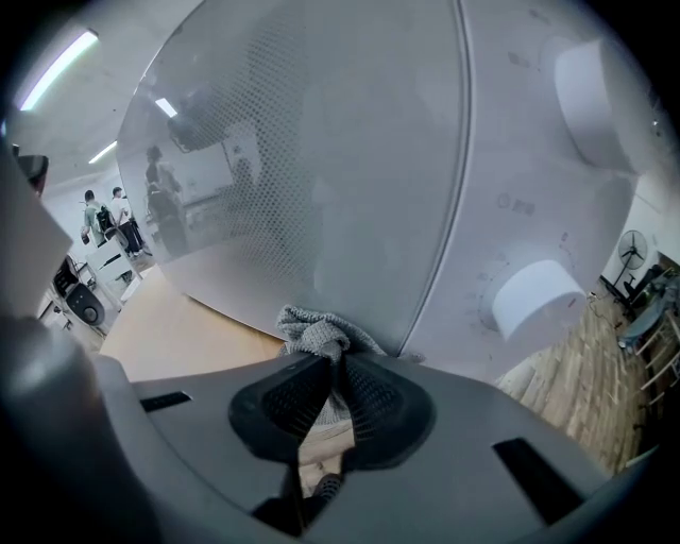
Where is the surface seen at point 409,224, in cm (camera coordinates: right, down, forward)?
(3.5, -2.3, 7.5)

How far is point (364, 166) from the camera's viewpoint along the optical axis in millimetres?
67

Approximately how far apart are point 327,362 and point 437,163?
4.98 inches

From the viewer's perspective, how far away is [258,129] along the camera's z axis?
0.067 m

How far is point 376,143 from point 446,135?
1.24 inches

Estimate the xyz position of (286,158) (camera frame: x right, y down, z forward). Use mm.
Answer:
(-28, -60, 73)

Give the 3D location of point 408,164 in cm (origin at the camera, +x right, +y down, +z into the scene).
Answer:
(3.0, -4.7, 6.0)

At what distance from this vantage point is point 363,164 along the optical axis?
0.217 feet

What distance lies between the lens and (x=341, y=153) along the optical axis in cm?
6.6

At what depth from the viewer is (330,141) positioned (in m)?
0.064

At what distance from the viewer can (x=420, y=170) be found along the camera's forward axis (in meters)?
0.060

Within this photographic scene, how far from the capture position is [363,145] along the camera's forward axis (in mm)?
61

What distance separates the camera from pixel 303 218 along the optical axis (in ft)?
0.297

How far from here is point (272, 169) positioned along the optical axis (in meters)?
0.079
